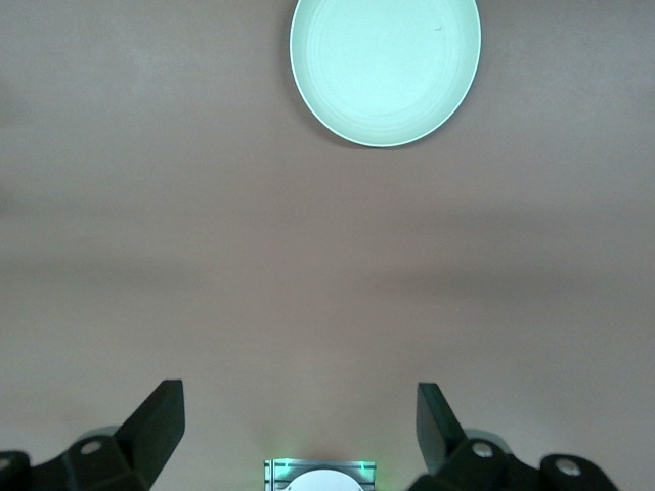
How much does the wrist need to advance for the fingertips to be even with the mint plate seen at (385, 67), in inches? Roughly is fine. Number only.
14
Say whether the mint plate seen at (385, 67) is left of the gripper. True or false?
False.
